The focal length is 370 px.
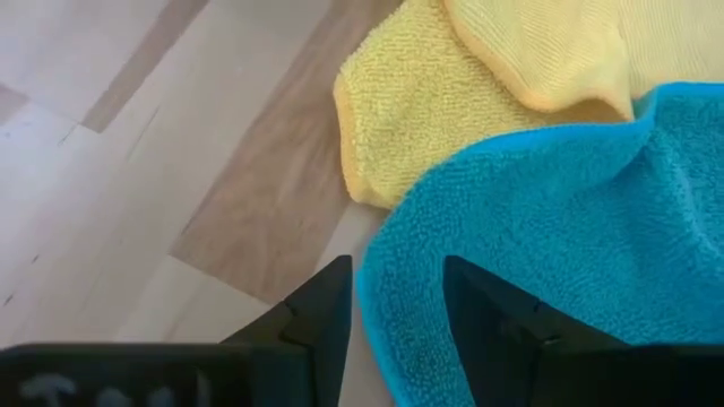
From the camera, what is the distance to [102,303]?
0.115 m

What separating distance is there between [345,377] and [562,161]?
0.104 metres

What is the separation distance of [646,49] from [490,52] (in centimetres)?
9.0

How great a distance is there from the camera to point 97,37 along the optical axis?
139 millimetres

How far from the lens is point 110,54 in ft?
0.452

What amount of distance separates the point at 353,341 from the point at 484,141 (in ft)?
0.264

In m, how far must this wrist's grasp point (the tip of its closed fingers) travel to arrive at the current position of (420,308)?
0.021

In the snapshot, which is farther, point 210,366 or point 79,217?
point 79,217

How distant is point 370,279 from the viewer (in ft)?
0.393

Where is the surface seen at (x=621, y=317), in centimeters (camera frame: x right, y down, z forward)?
(9.5, 4.0, 13.3)

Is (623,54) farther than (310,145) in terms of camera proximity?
Yes

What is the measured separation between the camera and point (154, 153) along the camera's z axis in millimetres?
130

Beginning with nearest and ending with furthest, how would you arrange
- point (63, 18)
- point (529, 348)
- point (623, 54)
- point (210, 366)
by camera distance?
point (210, 366) → point (529, 348) → point (63, 18) → point (623, 54)

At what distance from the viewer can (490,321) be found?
2.95 inches

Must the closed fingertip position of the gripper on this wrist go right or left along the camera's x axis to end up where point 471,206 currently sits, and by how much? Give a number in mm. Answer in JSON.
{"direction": "right", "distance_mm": 27}

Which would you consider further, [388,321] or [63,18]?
[63,18]

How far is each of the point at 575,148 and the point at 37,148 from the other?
185mm

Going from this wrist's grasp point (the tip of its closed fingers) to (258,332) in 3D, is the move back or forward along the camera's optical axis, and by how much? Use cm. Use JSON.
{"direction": "back", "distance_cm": 4.8}

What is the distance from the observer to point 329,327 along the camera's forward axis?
0.232ft

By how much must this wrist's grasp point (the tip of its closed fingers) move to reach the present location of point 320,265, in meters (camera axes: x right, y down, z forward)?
(-0.025, 0.002, 0.018)

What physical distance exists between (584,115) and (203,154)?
0.484 ft

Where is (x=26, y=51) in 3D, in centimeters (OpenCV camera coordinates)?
(-12.4, -5.7, 13.4)

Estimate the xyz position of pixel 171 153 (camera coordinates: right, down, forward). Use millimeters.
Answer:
(-69, -19, 131)

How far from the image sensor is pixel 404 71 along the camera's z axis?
0.141 meters

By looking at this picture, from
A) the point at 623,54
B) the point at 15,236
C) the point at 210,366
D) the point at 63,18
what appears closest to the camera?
the point at 210,366

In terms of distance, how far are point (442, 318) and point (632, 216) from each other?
8.6 cm

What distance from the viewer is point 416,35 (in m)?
0.146
